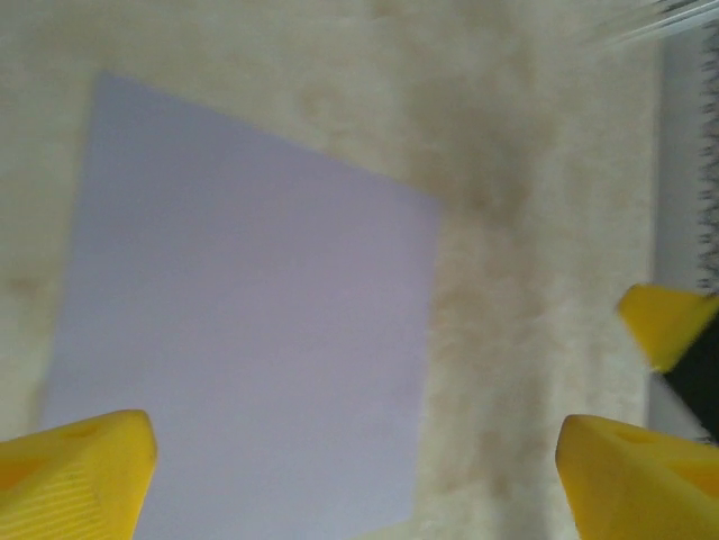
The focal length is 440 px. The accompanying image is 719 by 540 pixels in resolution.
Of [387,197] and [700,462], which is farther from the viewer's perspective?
[387,197]

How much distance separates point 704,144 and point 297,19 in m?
0.638

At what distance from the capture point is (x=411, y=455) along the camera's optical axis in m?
0.266

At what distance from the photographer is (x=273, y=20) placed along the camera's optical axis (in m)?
0.204

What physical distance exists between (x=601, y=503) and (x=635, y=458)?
0.015 metres

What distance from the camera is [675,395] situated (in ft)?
0.511

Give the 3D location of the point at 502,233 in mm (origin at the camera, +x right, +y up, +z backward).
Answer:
(113, 30, -331)

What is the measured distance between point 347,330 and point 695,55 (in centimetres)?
70.6

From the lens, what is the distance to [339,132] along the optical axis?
9.04 inches

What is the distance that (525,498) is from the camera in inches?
13.97

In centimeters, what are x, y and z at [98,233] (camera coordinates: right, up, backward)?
(-9.1, 1.4, -15.8)

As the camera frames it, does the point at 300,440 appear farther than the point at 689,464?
Yes

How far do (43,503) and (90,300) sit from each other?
4.21 inches

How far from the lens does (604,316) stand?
0.461m

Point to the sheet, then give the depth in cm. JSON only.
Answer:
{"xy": [248, 326], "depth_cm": 19.7}

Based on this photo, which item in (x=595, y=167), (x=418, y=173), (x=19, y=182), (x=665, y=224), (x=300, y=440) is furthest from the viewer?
(x=665, y=224)

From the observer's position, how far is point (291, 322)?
0.211m

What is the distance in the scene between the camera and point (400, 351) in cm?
25.9
